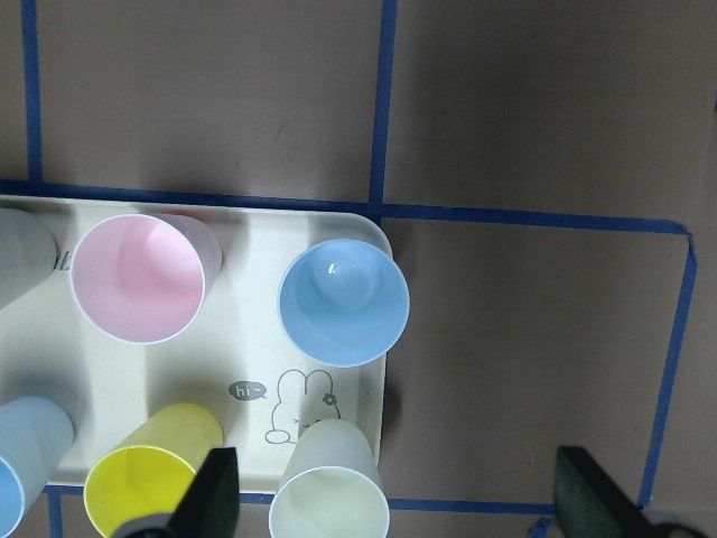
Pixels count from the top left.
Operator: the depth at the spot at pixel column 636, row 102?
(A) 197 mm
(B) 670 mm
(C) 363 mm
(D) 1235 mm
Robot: (C)
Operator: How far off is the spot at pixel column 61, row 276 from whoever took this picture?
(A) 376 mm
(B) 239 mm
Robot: (A)
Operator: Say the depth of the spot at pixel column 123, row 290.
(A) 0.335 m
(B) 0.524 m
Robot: (A)
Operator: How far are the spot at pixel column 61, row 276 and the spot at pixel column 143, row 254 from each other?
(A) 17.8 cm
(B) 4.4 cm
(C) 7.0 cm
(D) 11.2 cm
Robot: (C)
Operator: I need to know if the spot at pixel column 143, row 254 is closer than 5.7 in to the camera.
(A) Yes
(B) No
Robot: (B)
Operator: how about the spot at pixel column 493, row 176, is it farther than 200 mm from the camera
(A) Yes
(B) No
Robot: (A)
